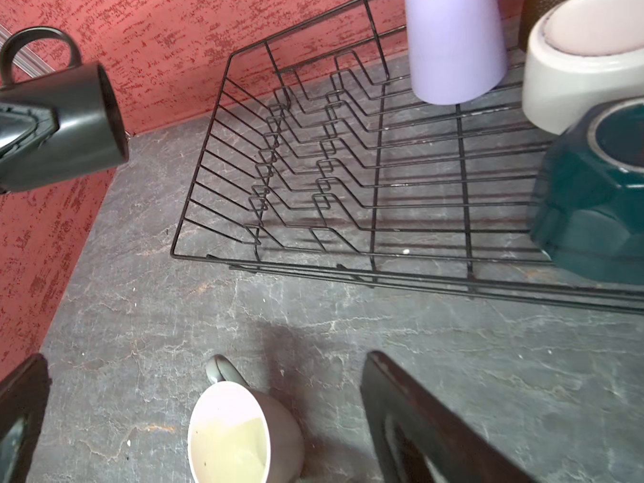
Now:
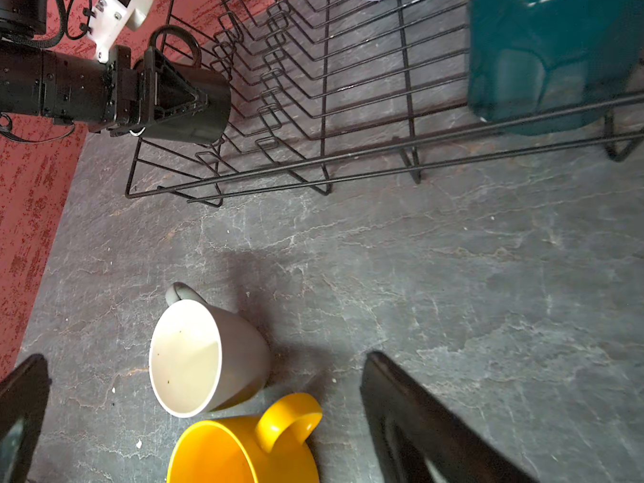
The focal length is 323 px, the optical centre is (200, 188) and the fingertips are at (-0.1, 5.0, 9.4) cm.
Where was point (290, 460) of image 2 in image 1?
out of view
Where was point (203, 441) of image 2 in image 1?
out of view
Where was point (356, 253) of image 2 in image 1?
[402, 356]
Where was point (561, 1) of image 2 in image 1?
out of view
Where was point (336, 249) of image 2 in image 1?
[379, 346]
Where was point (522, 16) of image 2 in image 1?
[608, 190]
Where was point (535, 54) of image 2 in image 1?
[615, 222]
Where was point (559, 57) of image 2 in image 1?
[640, 232]
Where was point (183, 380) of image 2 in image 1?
[218, 464]
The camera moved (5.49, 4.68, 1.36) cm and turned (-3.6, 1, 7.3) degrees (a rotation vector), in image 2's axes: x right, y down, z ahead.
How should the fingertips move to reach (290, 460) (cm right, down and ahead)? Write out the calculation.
Same point in image 1: out of view, so can't triangulate
Estimated depth ≈ 23.2 cm
Right of the camera ≈ 6.5 cm
Down from the camera ≈ 18.4 cm
Offset = (right, down, depth) - fingertips = (6.5, 18.4, 23.2) - (-0.1, 5.0, 9.4) = (6.6, 13.4, 13.8) cm
Between the fingers? no
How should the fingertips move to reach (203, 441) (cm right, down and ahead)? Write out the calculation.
Same point in image 1: out of view, so can't triangulate
Estimated depth ≈ 25.1 cm
Right of the camera ≈ 0.3 cm
Down from the camera ≈ 18.5 cm
Offset = (right, down, depth) - fingertips = (0.3, 18.5, 25.1) - (-0.1, 5.0, 9.4) = (0.4, 13.5, 15.7) cm
Between the fingers? no
